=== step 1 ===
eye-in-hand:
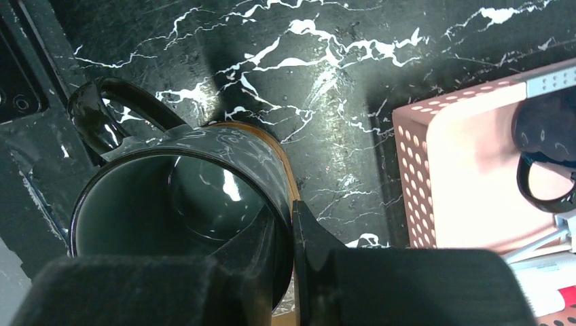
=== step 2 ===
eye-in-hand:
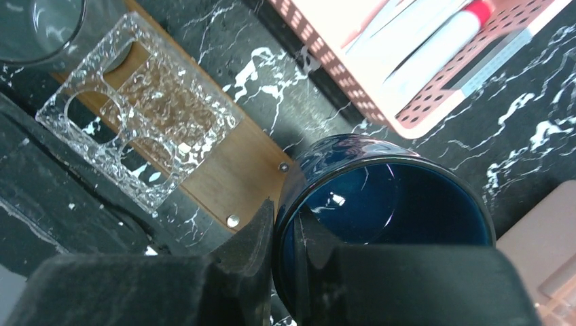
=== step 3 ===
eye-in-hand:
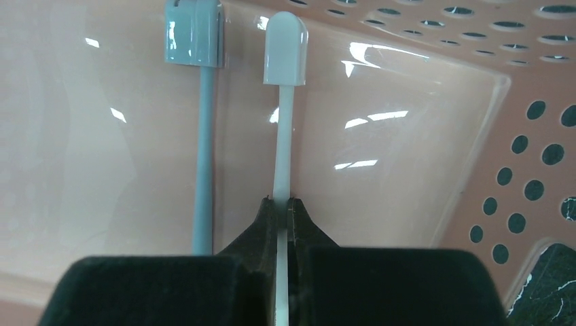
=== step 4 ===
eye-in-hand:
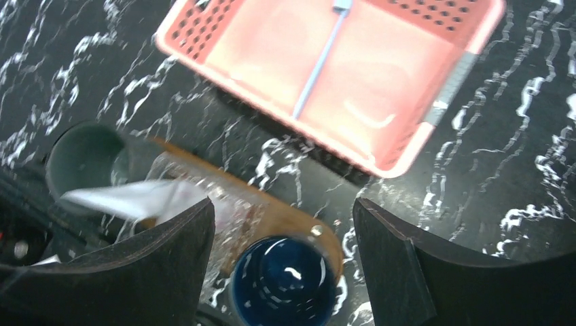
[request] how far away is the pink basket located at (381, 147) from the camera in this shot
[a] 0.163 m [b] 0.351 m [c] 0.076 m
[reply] b
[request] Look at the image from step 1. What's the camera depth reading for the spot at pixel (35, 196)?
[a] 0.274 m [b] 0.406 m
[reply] a
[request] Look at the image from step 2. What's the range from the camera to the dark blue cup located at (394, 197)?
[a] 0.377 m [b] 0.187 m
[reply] b
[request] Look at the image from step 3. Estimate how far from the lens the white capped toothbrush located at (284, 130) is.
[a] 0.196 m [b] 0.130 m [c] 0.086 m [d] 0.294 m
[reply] b
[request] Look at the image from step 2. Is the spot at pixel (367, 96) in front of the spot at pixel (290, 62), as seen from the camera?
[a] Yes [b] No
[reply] a
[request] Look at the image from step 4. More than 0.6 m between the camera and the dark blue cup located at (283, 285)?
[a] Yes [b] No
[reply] b
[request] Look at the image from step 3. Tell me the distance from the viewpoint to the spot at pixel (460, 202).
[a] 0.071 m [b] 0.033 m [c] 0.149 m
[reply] c
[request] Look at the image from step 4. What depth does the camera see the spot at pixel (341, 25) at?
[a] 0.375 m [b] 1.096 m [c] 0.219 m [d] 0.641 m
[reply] a
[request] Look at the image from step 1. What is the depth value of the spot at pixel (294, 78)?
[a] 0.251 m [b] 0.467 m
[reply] a
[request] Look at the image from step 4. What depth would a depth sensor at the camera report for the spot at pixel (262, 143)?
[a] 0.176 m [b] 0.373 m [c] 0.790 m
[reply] b
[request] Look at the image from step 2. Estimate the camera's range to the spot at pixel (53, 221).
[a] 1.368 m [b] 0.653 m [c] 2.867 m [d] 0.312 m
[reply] d
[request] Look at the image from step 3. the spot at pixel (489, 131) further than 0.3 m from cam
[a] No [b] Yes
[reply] a
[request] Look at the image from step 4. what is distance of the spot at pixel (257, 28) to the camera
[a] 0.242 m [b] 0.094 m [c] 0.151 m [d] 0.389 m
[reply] d
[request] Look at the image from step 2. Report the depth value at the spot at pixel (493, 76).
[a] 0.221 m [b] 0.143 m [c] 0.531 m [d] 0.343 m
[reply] d
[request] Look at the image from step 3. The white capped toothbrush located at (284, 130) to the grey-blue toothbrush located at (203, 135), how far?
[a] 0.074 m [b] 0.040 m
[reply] b
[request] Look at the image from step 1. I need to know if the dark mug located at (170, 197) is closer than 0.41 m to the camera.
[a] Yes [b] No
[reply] a
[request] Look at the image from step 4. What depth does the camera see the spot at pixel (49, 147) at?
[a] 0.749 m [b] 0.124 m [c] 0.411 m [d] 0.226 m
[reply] c
